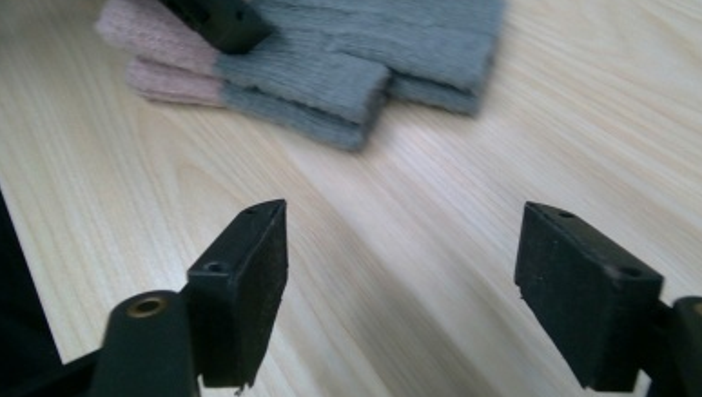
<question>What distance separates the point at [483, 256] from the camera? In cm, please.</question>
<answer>Roughly 12.9 centimetres from the viewpoint.</answer>
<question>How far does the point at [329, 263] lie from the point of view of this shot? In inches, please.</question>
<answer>Depth: 5.4 inches.</answer>
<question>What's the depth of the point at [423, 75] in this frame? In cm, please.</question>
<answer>It's 14.8 centimetres away.</answer>
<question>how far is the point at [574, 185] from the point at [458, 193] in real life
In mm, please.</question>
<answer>The distance is about 39 millimetres.</answer>
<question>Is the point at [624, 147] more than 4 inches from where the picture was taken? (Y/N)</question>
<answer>Y</answer>
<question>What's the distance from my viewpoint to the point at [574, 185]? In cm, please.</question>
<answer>Maybe 13.3 centimetres.</answer>
